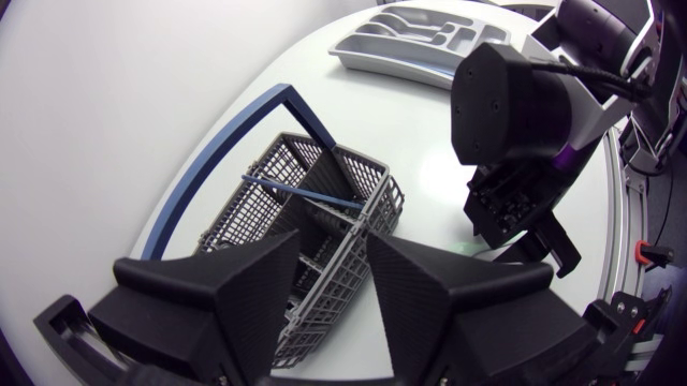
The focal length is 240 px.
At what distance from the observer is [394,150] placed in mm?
364

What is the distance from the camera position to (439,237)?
0.273 metres

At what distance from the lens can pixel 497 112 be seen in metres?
0.092

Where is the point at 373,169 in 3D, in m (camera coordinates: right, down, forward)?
(0.038, -0.005, 0.233)

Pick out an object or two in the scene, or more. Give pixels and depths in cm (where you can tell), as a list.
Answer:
- thin blue rod [301,192]: 23.1 cm
- blue hoop handle [208,154]

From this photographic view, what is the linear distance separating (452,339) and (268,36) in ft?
2.726

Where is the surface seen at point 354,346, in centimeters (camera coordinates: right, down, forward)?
(2.5, 20.3, 23.4)

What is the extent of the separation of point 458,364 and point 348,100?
471mm

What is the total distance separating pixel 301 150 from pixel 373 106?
201 mm

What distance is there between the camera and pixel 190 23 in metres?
0.460

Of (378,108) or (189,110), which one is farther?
(189,110)

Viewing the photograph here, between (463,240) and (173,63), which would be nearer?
(463,240)

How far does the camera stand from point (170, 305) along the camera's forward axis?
38mm

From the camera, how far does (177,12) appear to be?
0.417m

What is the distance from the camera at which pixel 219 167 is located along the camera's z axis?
1.628 feet

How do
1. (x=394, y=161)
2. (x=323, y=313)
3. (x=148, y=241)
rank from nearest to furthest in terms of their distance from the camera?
(x=148, y=241) → (x=323, y=313) → (x=394, y=161)

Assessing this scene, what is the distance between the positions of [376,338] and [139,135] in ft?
2.115

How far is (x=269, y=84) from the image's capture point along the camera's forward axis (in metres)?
0.618
